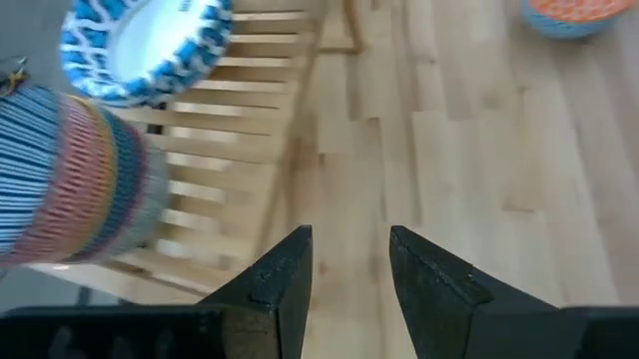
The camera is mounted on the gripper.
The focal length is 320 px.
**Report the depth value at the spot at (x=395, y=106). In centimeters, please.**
44.0cm

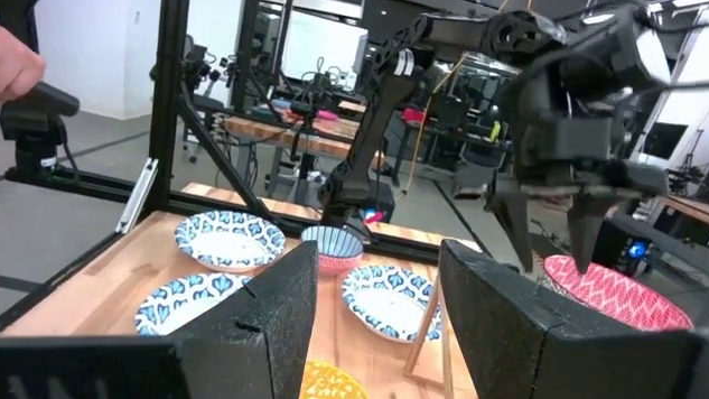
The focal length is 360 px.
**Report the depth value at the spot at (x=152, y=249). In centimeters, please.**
63.3cm

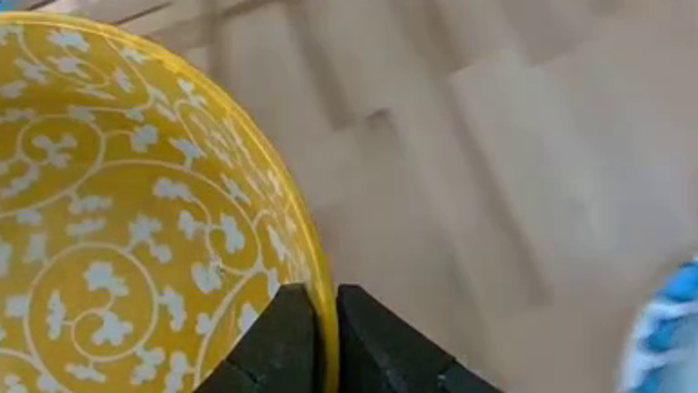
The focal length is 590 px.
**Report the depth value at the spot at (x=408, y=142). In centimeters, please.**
40.0cm

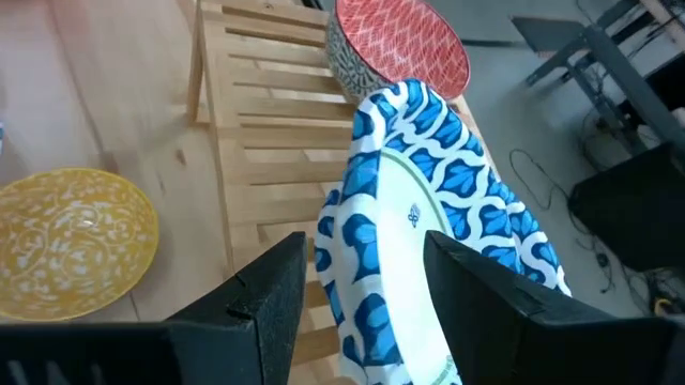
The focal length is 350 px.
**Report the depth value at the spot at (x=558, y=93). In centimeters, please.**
276.0cm

